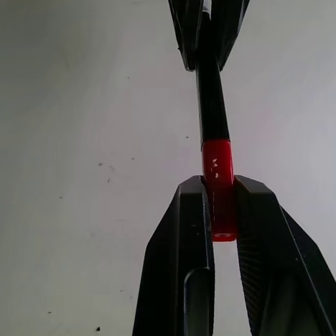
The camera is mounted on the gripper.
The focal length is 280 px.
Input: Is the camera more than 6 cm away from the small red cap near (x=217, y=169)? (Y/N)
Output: Y
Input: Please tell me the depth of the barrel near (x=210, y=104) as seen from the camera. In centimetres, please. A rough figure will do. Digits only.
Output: 10
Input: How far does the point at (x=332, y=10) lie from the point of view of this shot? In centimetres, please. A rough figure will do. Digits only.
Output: 34
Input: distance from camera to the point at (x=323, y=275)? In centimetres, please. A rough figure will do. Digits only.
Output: 6
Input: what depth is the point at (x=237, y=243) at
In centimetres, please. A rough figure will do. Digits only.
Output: 9
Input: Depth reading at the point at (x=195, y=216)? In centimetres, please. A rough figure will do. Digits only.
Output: 7
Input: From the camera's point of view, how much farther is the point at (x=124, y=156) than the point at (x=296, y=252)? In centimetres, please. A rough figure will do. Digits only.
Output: 11
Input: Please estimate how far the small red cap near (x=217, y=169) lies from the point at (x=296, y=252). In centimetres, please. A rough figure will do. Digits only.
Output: 4
